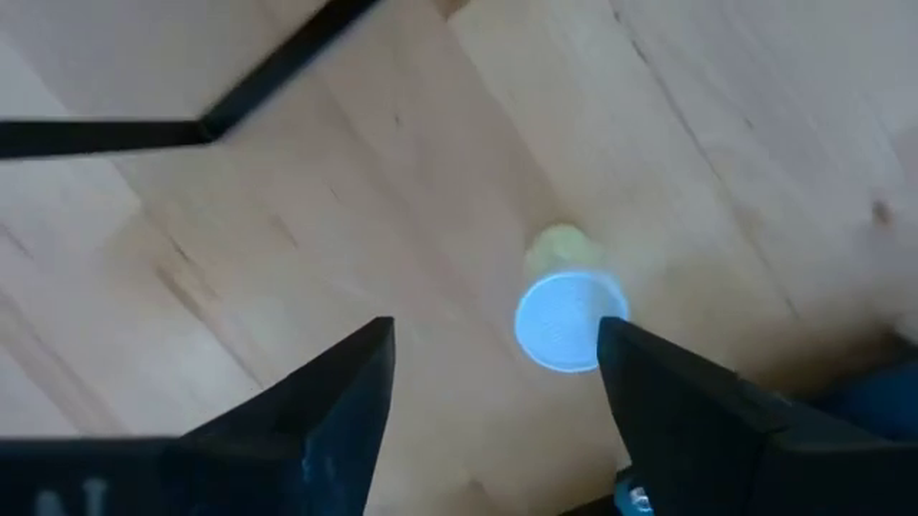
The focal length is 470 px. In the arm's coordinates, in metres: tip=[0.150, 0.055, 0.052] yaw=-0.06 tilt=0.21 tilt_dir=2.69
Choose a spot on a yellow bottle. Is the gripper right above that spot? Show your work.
Yellow bottle: at (570, 310)
Spot straight below the gripper: (520, 264)
Offset right in the picture ≈ 0.015 m
Offset up in the picture ≈ 0.005 m, ignoring height (the point only appears below the landing spot because of the viewpoint)
Picture right, in the arm's axes = (cos(yaw), sin(yaw)) = (cos(-0.06), sin(-0.06)) = (0.998, -0.060)
Picture up, in the arm's axes = (-sin(yaw), cos(yaw)) = (0.060, 0.998)
Move = offset right * picture right + offset up * picture up = 0.015 * (0.998, -0.060) + 0.005 * (0.060, 0.998) = (0.015, 0.004) m
Target = tip + move = (0.150, 0.055) + (0.015, 0.004) = (0.165, 0.059) m
Distance to move = sqrt(0.015^2 + 0.004^2) = 0.016 m
Lined up (within 0.02 m)? 0.016 < 0.02, so yes
